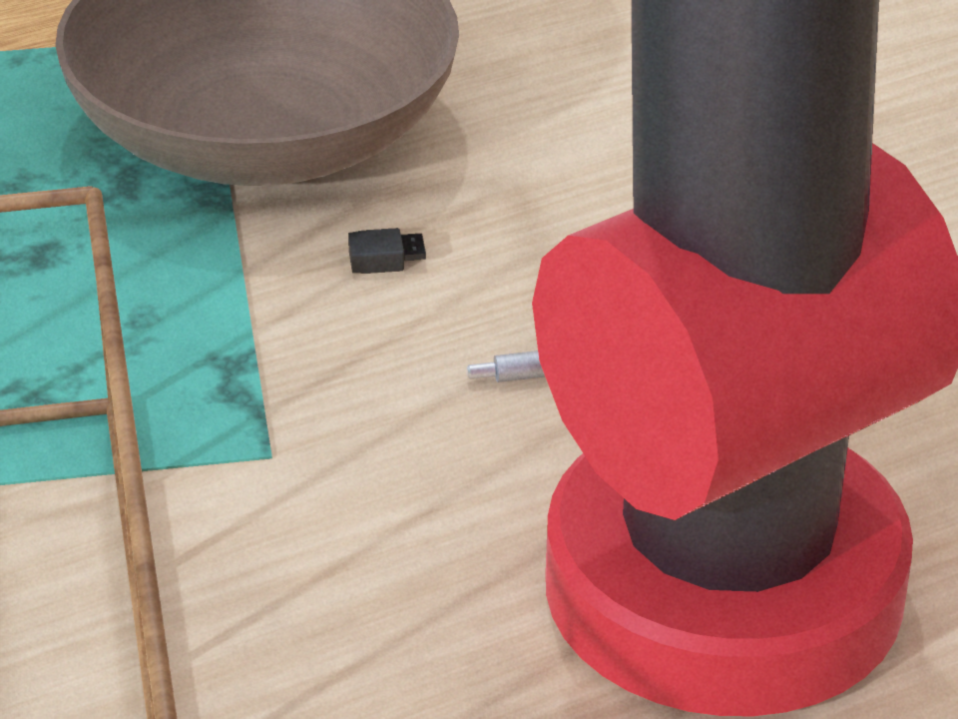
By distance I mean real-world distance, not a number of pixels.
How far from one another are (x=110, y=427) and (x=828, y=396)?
0.290 m

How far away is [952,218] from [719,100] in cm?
35.4

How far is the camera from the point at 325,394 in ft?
3.236

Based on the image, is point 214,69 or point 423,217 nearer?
point 423,217

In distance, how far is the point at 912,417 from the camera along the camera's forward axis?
979 mm

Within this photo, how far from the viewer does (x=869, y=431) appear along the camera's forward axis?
0.973 metres

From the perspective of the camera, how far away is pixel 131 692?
865 millimetres

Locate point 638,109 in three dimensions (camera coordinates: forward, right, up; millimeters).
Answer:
(781, 47, 74)

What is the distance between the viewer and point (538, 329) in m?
0.840

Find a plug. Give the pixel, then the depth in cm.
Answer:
(383, 250), 104.2 cm

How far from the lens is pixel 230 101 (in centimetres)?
113.3

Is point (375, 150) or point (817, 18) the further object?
point (375, 150)

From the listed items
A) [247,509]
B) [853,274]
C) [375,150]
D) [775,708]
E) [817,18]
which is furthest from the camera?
[375,150]

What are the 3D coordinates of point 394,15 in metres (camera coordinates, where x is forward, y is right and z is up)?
(1.145, -0.037, 0.149)

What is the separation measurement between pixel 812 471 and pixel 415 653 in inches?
5.88

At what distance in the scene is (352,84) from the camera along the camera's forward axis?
44.97 inches

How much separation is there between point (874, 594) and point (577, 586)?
9.6cm

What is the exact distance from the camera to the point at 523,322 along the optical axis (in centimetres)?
102.2
